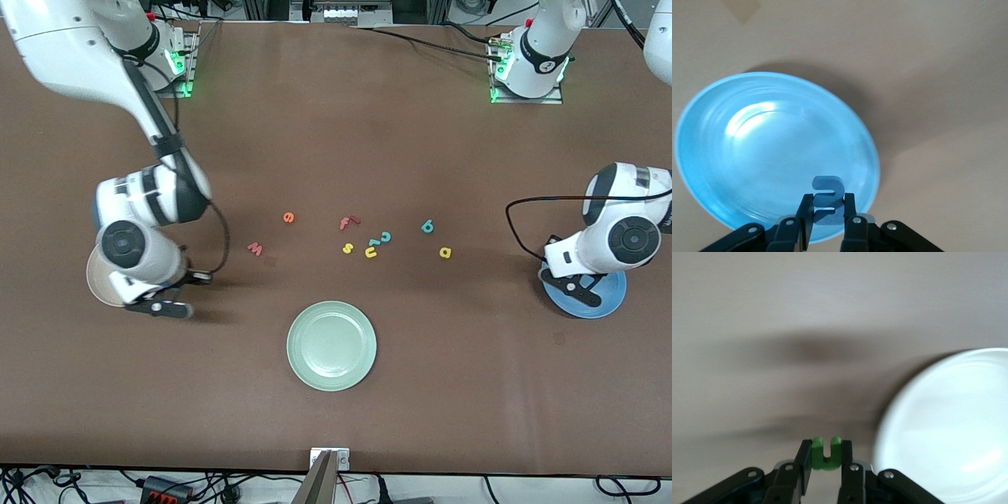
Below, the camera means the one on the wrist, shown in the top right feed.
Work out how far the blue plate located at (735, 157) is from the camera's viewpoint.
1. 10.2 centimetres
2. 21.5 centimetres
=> 2
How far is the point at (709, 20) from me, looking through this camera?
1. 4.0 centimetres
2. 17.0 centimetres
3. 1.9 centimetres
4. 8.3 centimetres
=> 2
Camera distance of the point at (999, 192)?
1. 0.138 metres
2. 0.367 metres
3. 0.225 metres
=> 3
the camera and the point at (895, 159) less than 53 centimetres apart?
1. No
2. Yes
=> 2
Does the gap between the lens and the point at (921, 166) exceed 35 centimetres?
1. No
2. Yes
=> 1
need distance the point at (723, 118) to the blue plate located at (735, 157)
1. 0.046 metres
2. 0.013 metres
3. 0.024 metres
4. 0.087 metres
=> 1
